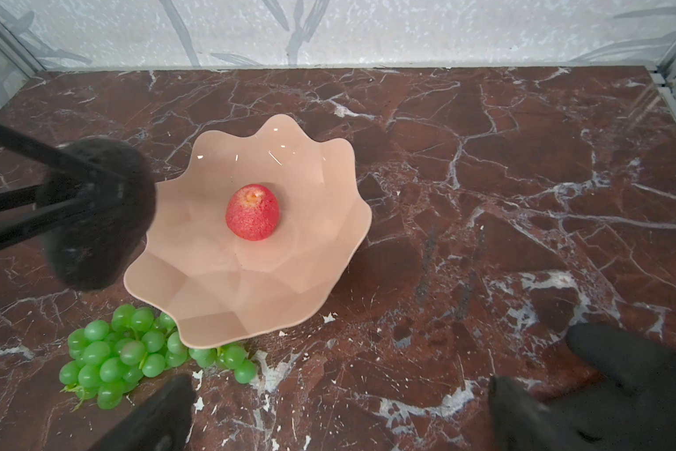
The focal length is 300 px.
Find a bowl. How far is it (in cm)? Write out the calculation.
Position in the image: (237, 288)
Endpoints: (181, 338), (307, 135)
Apparent size = sqrt((307 - 181)^2 + (338 - 135)^2) = 239 px
Actual size ≈ 24.0 cm
Distance = focal length * actual size / apparent size = 300 * 24.0 / 239 = 30.1 cm
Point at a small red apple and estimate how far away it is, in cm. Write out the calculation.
Position in the image: (251, 208)
Endpoints: (227, 204), (278, 219)
Apparent size = sqrt((278 - 227)^2 + (219 - 204)^2) = 53 px
Actual size ≈ 5.6 cm
Distance = focal length * actual size / apparent size = 300 * 5.6 / 53 = 31.7 cm
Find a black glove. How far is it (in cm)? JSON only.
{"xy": [671, 419], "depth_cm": 21.8}
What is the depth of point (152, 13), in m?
0.533
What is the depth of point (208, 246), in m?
0.347
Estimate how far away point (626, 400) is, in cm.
23.1
